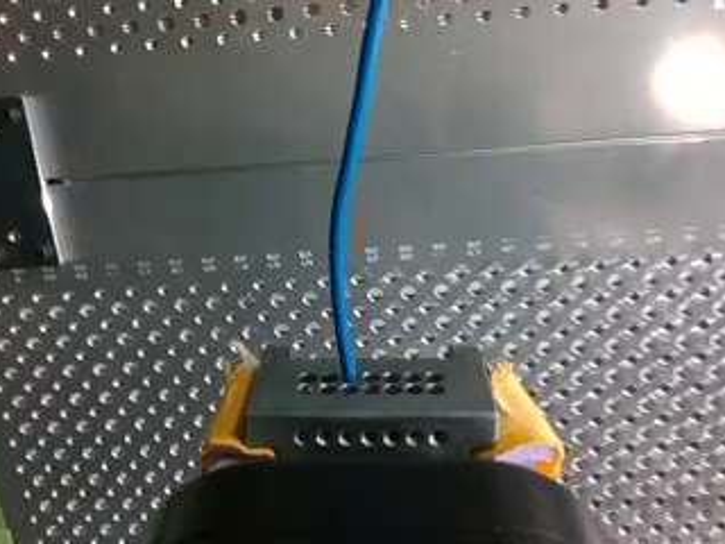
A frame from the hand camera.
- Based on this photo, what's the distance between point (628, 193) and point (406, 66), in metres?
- 0.142 metres
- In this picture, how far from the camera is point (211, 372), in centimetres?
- 43.2 centimetres
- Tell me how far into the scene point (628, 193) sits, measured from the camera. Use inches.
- 15.1 inches
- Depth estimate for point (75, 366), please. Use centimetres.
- 43.7 centimetres
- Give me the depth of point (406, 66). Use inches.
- 14.7 inches
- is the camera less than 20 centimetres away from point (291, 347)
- No
